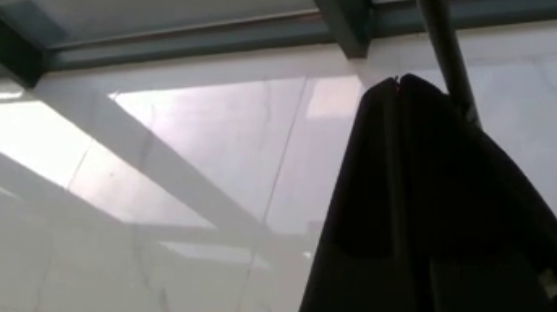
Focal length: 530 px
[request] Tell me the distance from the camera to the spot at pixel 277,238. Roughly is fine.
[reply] about 1.4 m
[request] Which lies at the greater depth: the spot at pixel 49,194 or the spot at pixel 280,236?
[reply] the spot at pixel 49,194
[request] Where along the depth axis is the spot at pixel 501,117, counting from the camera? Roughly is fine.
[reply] about 1.3 m
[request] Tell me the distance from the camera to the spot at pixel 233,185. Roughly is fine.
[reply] about 1.6 m
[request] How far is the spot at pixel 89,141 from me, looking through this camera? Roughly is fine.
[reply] about 2.0 m
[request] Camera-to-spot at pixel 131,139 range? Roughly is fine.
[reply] about 1.9 m
